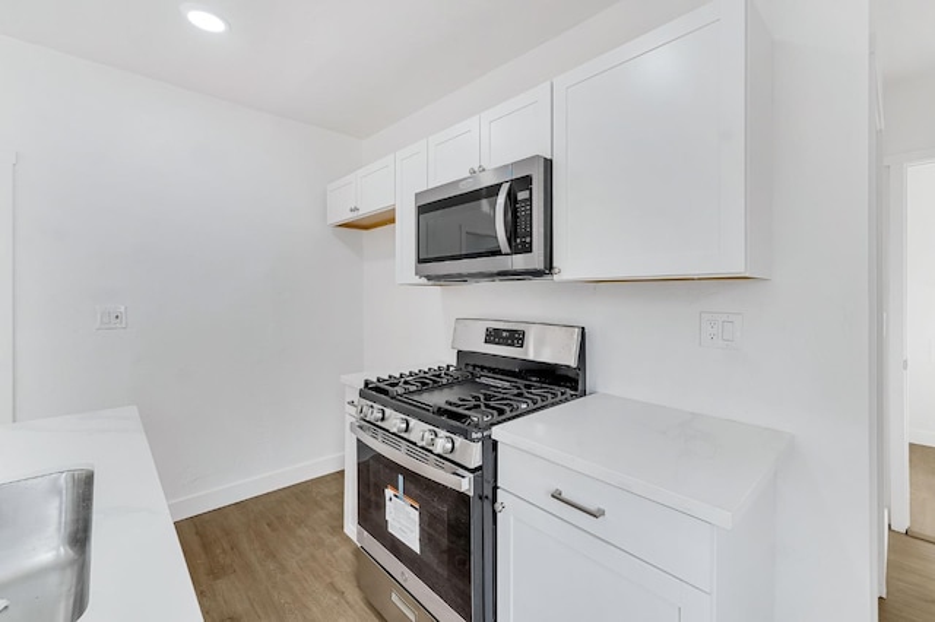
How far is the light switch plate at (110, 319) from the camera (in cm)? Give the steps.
Endpoints: (97, 318), (127, 318)
Real size ≈ 16.7 cm
Apparent size = 127 - 97 = 30 px
Focal length ≈ 440 px
Distance from the camera = focal length × real size / apparent size = 440 × 16.7 / 30 = 244.9 cm
